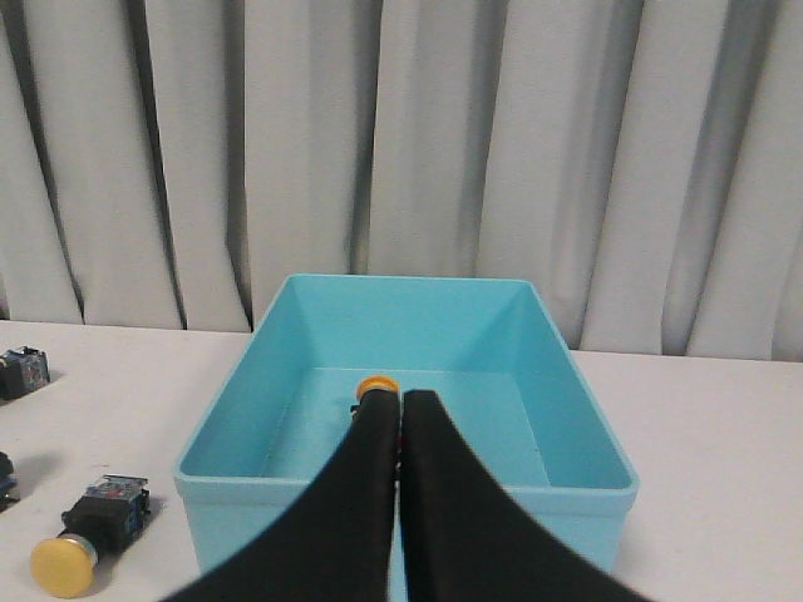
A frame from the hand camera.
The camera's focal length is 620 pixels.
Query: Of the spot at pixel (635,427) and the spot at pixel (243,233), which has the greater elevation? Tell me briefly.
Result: It's the spot at pixel (243,233).
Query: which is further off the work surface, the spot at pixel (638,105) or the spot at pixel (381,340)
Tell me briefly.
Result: It's the spot at pixel (638,105).
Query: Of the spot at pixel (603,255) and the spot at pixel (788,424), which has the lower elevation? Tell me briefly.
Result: The spot at pixel (788,424) is lower.
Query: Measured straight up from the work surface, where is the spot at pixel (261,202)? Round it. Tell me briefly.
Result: It's 16 cm up.
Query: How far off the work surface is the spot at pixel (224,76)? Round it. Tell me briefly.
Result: Its height is 28 cm.
